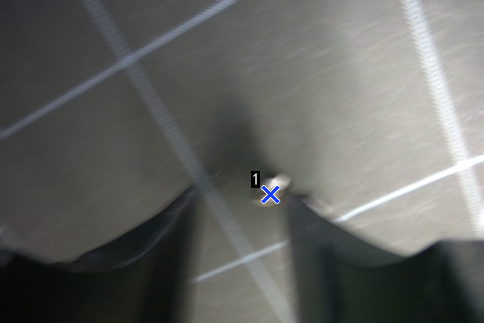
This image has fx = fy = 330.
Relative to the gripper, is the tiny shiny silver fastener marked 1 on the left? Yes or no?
No.
